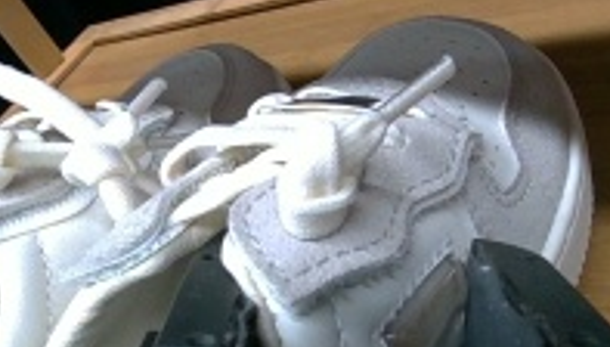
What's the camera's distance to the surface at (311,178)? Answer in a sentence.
The estimated depth of the surface at (311,178) from the camera is 9.0 cm.
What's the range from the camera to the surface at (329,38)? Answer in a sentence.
In this image, the depth of the surface at (329,38) is roughly 28.8 cm.
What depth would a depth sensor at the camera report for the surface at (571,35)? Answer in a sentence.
The estimated depth of the surface at (571,35) from the camera is 22.0 cm.
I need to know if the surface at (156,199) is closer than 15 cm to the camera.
yes
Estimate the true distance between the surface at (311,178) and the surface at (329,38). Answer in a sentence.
The straight-line distance between the surface at (311,178) and the surface at (329,38) is 20.7 cm.
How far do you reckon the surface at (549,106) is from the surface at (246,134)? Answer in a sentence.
The surface at (246,134) lies at a distance from the surface at (549,106) of about 6.4 cm.
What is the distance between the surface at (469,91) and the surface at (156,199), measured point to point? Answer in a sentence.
The actual distance between the surface at (469,91) and the surface at (156,199) is close to 6.9 cm.
